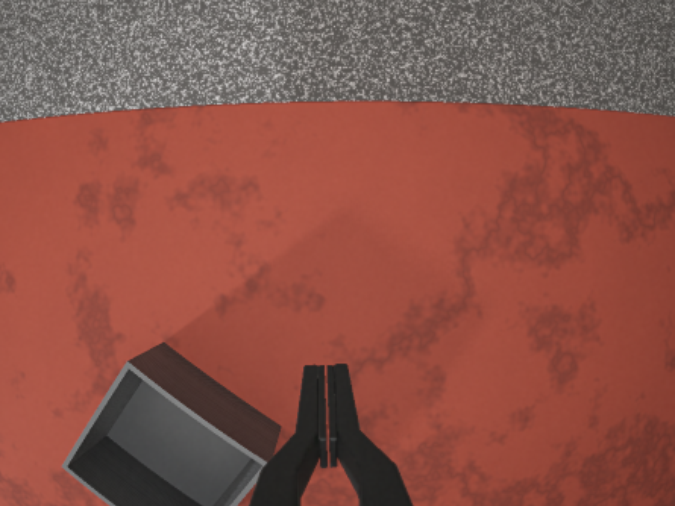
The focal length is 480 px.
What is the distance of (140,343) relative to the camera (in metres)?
0.385

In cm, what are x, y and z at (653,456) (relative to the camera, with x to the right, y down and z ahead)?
(32.4, 21.6, 39.4)

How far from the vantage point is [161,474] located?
38.2 cm

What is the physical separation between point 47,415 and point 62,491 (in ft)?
0.271

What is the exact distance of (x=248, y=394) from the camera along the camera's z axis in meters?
0.386

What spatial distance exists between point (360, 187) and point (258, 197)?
83 millimetres

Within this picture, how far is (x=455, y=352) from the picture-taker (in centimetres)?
38.9

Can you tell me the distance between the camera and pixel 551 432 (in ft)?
1.284

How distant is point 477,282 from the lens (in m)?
0.389

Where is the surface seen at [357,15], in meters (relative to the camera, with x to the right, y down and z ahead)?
(0.057, -0.616, 1.147)

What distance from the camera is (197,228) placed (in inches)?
15.17

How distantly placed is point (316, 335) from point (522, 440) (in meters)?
0.210

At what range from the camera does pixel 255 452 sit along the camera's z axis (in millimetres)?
312

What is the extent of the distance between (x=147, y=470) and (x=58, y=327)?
152mm
